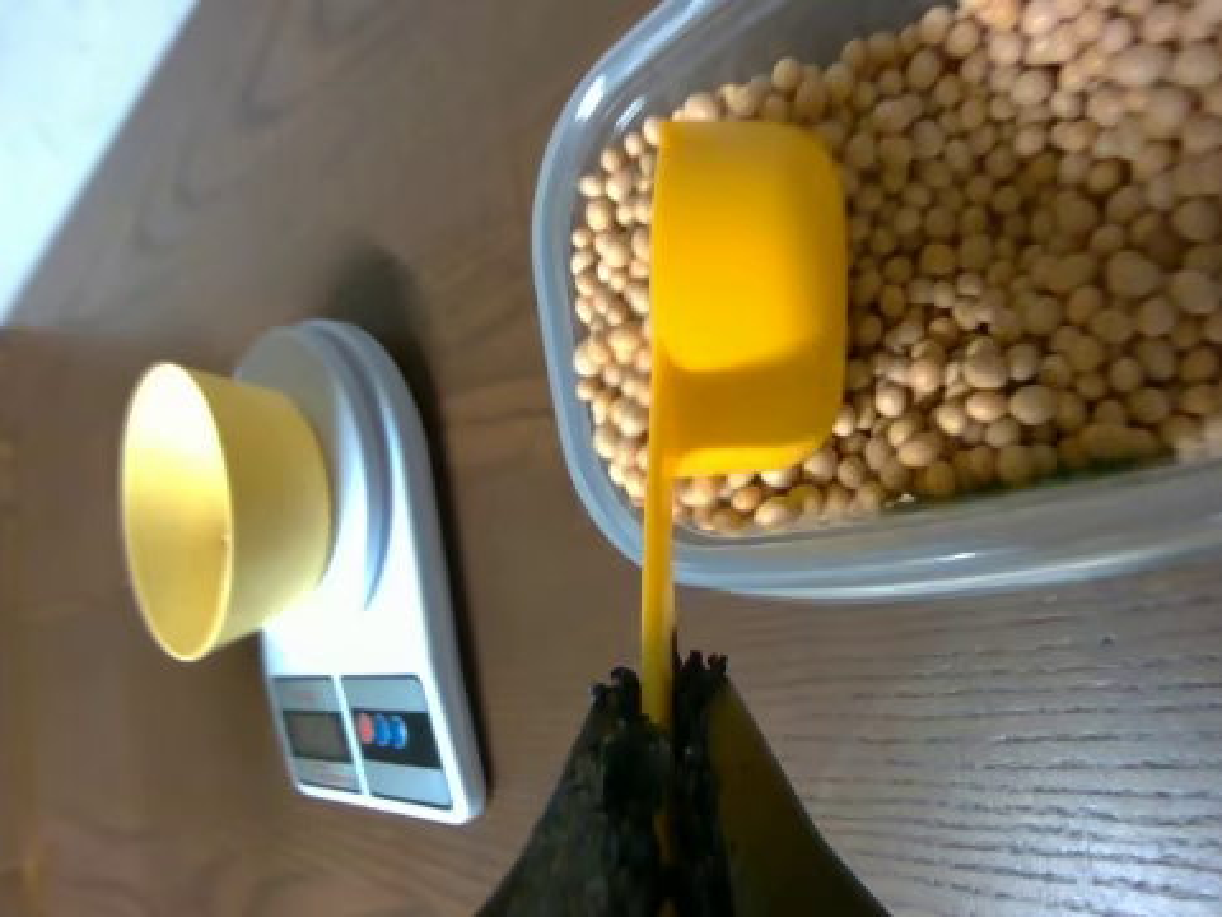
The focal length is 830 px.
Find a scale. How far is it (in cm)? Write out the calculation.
Pixel: (362, 671)
Endpoints: (305, 325), (387, 810)
Size in the image = sqrt((387 - 305)^2 + (810 - 325)^2) = 492 px
Actual size: about 21.3 cm
Depth = focal length * actual size / size in the image = 830 * 21.3 / 492 = 35.9 cm
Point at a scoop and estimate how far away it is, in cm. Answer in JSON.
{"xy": [719, 408], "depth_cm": 12.5}
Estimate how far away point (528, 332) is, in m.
0.307
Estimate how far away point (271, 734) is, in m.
0.469
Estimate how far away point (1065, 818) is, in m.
0.186
